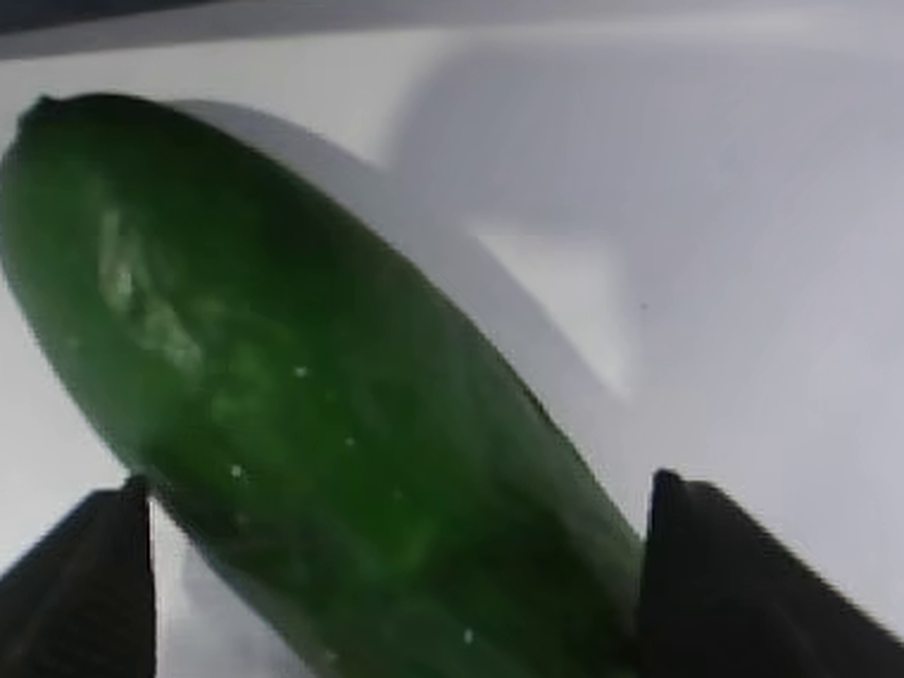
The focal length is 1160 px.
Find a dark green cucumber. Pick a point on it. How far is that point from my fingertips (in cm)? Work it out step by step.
Where the fingertips would meet: pixel (396, 551), depth ≈ 12.1 cm
Dark green cucumber: pixel (336, 434), depth ≈ 11.2 cm
Forward = object depth − fingertip depth = 11.2 − 12.1 = -0.9 cm
Right of the fingertips ≈ -0.6 cm
Down from the fingertips ≈ -1.3 cm
Total distance = √(forward² + right² + down²) = √((-0.9)² + (-0.6)² + (-1.3)²) = 1.7 cm
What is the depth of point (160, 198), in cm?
11.3
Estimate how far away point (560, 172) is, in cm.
16.6
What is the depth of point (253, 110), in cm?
14.7
